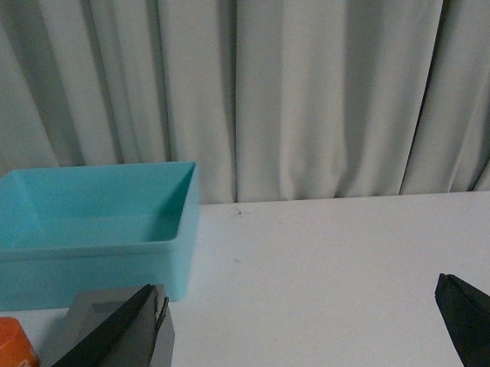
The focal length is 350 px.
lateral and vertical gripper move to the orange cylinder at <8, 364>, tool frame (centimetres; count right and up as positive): -23.5, -21.0
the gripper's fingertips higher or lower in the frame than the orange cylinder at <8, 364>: higher
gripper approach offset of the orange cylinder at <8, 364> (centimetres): 12.4
